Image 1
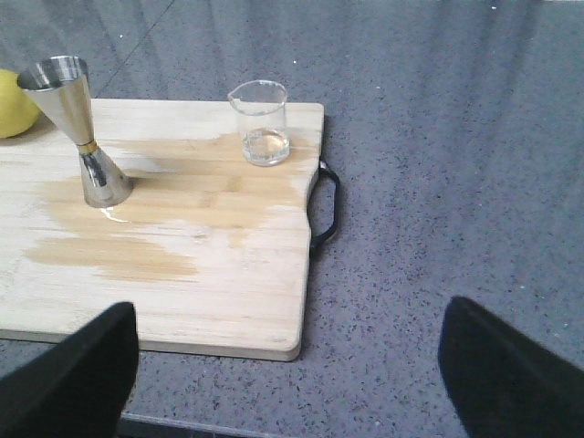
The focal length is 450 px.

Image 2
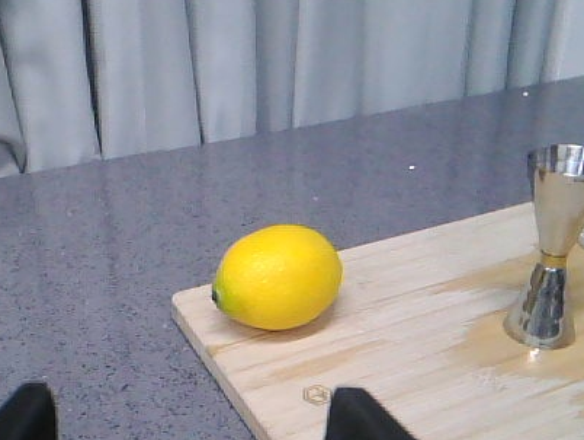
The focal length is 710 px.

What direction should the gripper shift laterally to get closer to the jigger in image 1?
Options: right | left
left
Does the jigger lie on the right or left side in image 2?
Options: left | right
right
